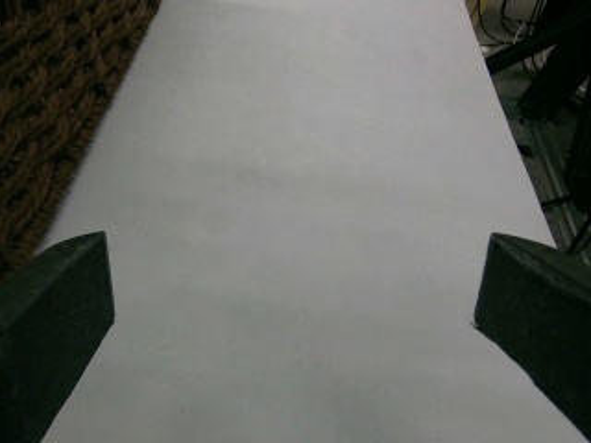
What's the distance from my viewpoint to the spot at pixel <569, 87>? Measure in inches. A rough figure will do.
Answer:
approximately 50 in
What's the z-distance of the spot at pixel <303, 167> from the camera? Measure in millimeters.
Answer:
approximately 205 mm
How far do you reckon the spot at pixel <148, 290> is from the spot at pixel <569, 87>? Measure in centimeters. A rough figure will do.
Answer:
approximately 146 cm
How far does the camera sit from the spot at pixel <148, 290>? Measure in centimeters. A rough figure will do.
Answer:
approximately 15 cm
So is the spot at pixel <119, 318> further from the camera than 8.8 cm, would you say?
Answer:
yes
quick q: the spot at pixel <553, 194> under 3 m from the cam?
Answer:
yes
